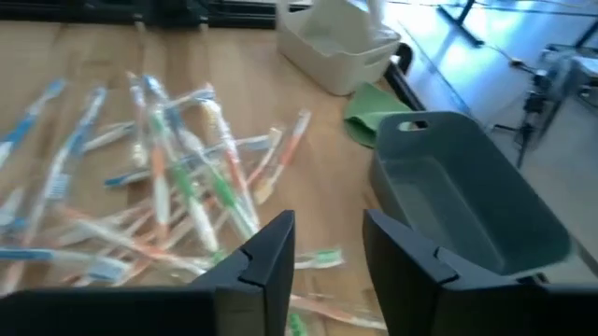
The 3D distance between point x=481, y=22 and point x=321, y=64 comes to 3334 mm.
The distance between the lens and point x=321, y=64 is 474 mm.
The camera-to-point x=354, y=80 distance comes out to 478 mm.
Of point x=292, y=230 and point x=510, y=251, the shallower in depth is point x=292, y=230.
